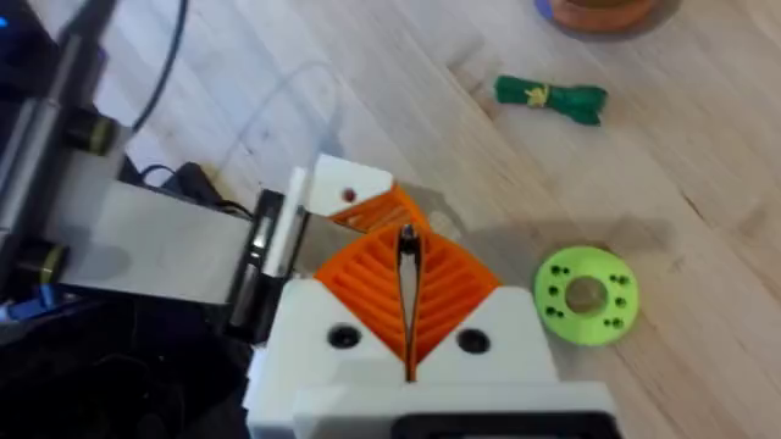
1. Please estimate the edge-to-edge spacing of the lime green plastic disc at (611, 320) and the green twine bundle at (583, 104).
4 in
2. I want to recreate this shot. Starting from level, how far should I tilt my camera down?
77 deg
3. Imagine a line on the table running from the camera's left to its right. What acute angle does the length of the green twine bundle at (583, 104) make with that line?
11 deg
